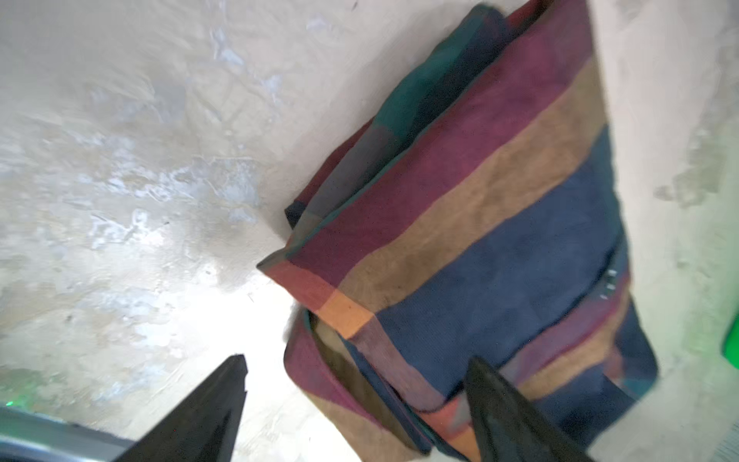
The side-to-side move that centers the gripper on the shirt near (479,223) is seven centimetres right.
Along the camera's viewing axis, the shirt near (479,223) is thirteen centimetres out.
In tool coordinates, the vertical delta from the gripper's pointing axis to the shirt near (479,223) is three centimetres up.
